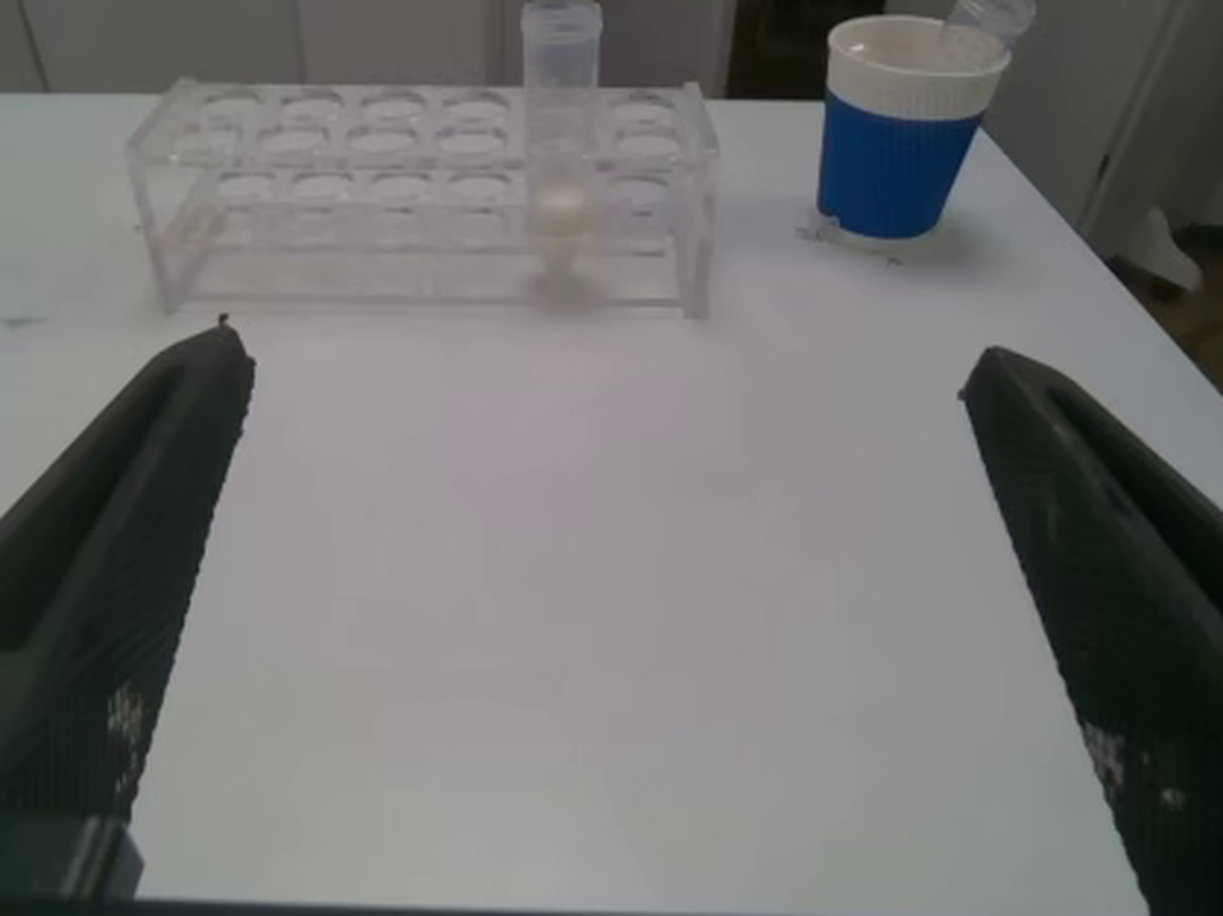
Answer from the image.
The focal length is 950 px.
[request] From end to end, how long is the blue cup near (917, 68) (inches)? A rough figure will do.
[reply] about 4 in
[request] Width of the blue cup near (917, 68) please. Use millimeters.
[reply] about 63 mm
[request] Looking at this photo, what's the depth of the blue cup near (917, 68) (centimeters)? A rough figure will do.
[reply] about 44 cm
